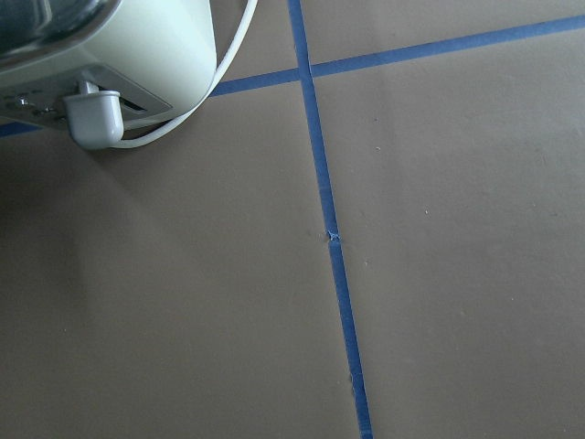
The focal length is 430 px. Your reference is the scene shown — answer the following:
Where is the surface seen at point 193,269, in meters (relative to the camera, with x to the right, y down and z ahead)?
(-0.082, 0.039, 0.349)

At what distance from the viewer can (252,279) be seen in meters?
0.347

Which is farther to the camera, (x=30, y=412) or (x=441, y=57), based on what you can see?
(x=30, y=412)

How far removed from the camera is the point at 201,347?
352mm

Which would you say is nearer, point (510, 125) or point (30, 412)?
point (510, 125)

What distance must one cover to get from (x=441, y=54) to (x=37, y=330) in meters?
0.399

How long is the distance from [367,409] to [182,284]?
183 millimetres

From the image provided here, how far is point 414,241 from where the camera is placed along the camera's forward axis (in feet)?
1.111

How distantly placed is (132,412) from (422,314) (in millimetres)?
254

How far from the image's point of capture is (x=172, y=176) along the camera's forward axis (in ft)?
1.134

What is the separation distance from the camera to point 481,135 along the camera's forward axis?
1.088 ft

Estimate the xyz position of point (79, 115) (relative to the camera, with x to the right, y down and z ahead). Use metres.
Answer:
(-0.106, -0.053, 0.211)

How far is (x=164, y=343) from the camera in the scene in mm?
353

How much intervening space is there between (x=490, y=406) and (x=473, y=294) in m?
0.092

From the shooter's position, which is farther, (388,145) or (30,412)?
(30,412)

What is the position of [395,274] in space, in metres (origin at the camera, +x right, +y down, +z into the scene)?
(0.082, 0.042, 0.341)

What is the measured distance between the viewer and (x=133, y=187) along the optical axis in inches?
13.68

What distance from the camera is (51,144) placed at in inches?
13.73

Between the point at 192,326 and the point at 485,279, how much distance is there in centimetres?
24.0

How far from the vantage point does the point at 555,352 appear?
0.337m

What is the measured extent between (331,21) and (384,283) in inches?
8.32
